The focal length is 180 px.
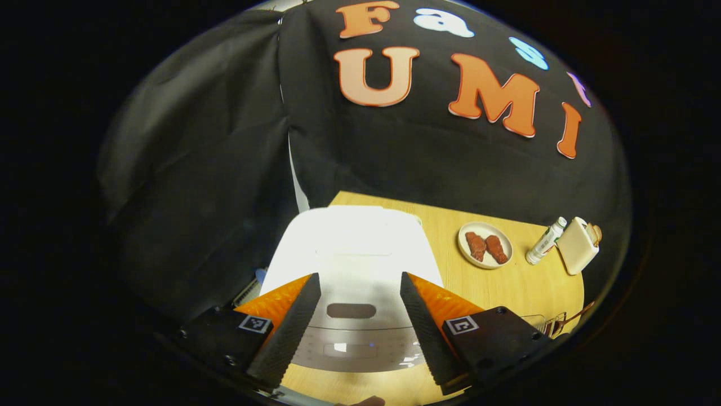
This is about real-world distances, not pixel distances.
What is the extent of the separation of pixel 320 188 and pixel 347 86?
60.4 centimetres

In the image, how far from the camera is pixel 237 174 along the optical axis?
572 mm

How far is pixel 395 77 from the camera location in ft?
1.57

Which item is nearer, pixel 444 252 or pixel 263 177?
pixel 444 252

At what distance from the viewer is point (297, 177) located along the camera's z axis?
944mm

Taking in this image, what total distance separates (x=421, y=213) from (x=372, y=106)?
19.51 inches

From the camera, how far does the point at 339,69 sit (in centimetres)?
51.0

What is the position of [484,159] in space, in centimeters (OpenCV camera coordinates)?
(46.6, -19.5, 55.2)

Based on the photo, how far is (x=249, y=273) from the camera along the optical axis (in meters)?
0.73

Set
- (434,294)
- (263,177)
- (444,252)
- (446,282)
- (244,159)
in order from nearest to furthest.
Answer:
(434,294)
(446,282)
(444,252)
(244,159)
(263,177)

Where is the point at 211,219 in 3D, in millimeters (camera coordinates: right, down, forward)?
(-539, 57, 483)

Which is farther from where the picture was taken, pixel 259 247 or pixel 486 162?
pixel 259 247

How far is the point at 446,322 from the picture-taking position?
66mm

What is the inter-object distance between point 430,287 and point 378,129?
66.1cm

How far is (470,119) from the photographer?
0.48 metres

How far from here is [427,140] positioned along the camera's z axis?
23.50 inches

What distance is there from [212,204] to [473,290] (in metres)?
0.86
